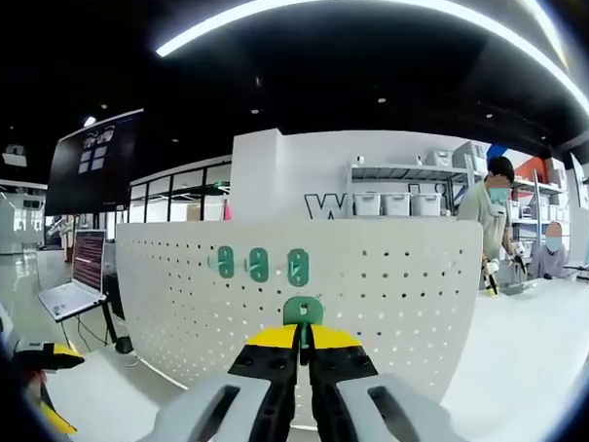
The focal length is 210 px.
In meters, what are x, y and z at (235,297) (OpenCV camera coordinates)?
(-0.083, 0.105, 0.263)

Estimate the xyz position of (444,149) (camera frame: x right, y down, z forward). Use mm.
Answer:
(2122, -1045, 2240)

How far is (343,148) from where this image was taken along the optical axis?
2662 mm

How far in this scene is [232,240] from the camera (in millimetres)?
267

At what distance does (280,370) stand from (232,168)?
3095 millimetres

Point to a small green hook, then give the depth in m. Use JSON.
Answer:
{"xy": [302, 311], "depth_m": 0.123}

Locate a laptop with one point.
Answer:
[74, 281]

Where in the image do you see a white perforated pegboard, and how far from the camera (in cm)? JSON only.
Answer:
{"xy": [366, 291], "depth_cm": 22.1}

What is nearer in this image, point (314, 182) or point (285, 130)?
point (314, 182)

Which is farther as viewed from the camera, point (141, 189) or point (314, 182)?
point (141, 189)

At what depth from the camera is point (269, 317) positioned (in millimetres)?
249

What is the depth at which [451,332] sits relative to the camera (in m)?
0.186

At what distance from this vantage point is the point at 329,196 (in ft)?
8.740

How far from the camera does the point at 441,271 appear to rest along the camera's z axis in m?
0.198

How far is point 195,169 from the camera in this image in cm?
385.7

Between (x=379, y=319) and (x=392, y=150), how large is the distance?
278.2cm

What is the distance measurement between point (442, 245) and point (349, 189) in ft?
6.339

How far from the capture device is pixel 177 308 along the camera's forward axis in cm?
29.5

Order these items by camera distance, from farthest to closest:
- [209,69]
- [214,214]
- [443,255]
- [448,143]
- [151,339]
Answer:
[214,214], [448,143], [209,69], [151,339], [443,255]

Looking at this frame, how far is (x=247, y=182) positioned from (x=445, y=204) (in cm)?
277.0
